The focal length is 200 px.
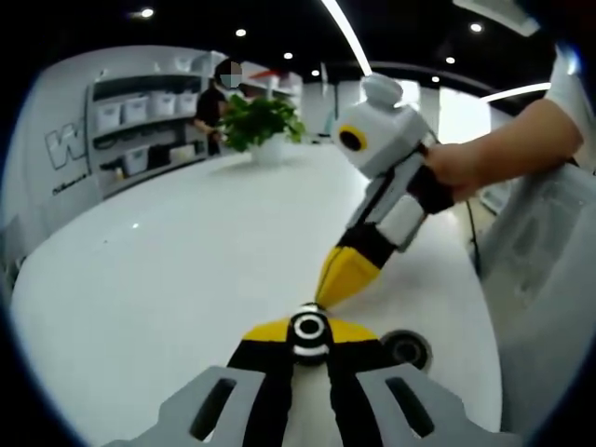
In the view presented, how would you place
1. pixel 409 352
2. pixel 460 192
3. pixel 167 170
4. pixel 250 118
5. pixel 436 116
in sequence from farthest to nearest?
pixel 436 116 → pixel 167 170 → pixel 250 118 → pixel 460 192 → pixel 409 352

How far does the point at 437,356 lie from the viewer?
0.102m

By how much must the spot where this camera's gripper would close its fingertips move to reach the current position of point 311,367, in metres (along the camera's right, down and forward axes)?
(0.001, 0.034, -0.006)

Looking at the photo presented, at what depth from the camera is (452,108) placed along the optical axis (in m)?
3.205

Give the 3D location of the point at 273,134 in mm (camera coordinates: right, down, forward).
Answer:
(-117, -353, 675)

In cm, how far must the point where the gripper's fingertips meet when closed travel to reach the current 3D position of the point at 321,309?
2.4

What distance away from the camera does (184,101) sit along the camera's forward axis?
1.560 metres

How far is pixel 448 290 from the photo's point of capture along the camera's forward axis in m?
0.160

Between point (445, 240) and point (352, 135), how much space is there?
21.8 centimetres

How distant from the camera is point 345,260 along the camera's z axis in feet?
0.411

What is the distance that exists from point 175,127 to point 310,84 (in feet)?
12.450

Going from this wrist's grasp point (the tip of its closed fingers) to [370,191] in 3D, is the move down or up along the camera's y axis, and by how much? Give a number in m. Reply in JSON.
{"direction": "up", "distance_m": 0.095}

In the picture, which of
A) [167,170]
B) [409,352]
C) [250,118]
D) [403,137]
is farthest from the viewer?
[167,170]

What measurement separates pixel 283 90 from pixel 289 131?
341.1 cm

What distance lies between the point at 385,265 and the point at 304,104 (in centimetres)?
547.3

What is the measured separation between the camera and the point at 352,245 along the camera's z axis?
0.129m

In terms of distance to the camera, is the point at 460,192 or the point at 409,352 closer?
the point at 409,352

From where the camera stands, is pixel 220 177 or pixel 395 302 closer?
pixel 395 302

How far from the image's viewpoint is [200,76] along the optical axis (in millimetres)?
1584

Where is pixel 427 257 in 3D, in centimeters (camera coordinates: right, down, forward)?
(15.3, 3.5, 21.1)

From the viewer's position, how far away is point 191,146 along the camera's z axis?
206.6cm

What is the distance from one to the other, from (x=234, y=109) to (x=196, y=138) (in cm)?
237.7

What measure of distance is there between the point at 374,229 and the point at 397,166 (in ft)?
0.208

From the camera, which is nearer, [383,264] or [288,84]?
[383,264]

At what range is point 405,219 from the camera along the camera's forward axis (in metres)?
0.113

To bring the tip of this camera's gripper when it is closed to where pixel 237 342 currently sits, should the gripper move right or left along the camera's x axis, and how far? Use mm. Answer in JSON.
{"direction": "left", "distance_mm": 54}

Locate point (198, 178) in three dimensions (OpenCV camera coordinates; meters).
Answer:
(-0.383, -0.184, 0.630)
